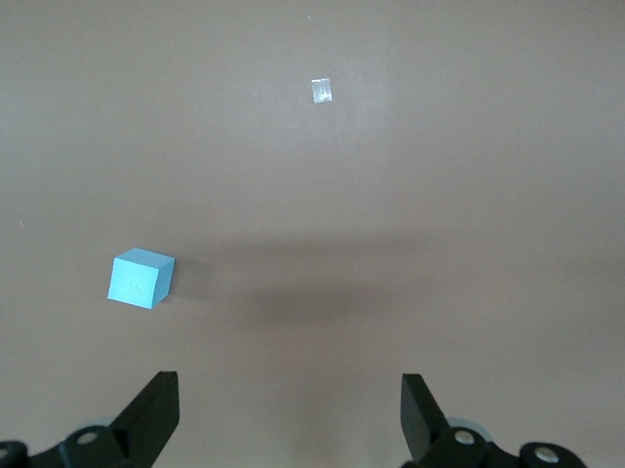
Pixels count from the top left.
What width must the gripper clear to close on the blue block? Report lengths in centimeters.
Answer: 7.9 cm
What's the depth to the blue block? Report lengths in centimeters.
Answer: 50.7 cm
